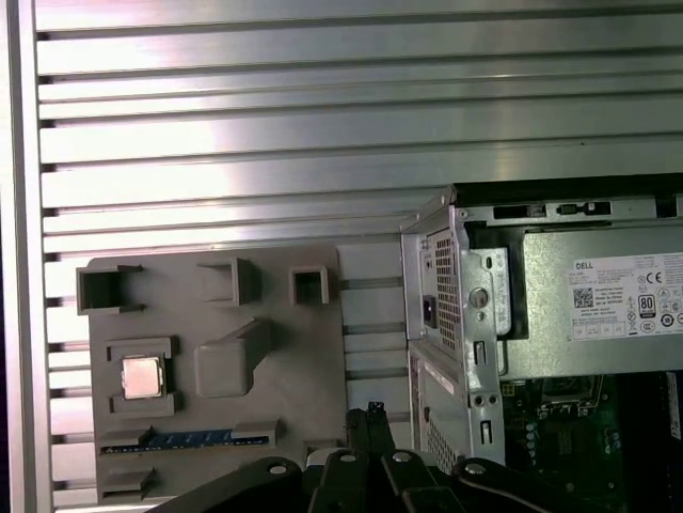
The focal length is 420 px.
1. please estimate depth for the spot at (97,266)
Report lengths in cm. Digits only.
36.4
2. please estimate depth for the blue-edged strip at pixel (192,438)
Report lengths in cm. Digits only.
34.8
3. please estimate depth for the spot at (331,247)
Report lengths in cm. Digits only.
37.3
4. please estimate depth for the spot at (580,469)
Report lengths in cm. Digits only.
35.6
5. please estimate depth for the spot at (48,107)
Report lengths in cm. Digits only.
37.6
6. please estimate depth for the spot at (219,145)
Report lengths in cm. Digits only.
37.8
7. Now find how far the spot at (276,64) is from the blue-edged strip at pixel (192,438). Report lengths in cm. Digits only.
33.4
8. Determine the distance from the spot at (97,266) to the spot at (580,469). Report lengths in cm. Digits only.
45.1
